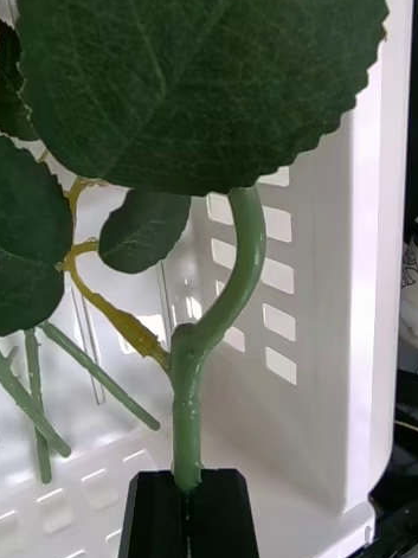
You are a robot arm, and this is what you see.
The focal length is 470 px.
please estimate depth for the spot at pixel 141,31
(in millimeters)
approx. 63 millimeters
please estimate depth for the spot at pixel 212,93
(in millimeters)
approx. 68 millimeters
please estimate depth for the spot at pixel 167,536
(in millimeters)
approx. 87 millimeters
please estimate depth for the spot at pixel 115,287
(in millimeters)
approx. 244 millimeters
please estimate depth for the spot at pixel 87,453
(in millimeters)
approx. 265 millimeters
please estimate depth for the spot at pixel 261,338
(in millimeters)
approx. 244 millimeters
